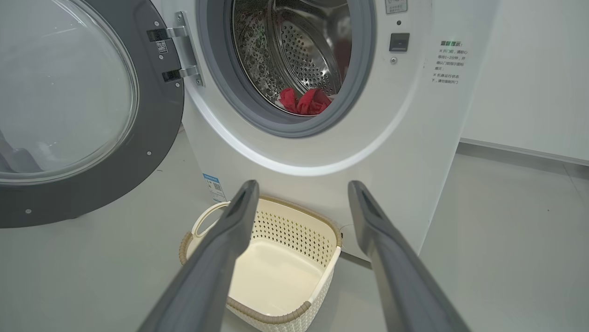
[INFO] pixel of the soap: not in this picture
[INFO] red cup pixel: red cup not visible
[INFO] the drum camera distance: 29.0 inches
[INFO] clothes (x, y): (306, 101)
